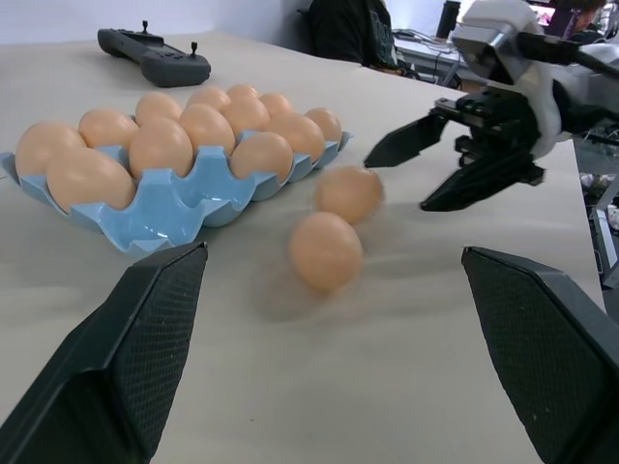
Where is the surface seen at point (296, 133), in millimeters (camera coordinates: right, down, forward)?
(-10, -74, 282)

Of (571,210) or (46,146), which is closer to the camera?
(46,146)

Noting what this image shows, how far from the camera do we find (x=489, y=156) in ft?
0.824

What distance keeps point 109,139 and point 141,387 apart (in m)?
0.222

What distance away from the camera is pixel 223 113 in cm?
29.1

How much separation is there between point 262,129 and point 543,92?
0.191m

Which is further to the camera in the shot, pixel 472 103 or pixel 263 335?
pixel 472 103

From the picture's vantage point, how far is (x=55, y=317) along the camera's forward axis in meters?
0.177

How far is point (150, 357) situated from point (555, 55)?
249mm

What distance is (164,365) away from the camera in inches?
2.91

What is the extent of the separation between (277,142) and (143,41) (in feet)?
1.467

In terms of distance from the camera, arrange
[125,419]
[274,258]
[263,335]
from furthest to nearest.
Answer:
1. [274,258]
2. [263,335]
3. [125,419]

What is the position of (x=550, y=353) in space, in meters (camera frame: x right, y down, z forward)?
(0.043, 0.021, 0.067)

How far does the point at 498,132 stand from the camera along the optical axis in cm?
24.8

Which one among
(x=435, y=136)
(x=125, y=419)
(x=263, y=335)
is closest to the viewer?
(x=125, y=419)

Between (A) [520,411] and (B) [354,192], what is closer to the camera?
(A) [520,411]

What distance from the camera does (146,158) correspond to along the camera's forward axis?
0.231m

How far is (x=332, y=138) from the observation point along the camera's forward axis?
12.16 inches

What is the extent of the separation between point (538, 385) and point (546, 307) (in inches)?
0.59

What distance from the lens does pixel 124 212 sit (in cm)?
20.3

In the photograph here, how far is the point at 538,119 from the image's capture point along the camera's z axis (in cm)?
25.1

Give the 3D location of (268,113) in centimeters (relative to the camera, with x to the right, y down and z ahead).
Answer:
(-3.3, -9.8, 30.9)

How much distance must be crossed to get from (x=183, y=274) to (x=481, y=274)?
7.2cm
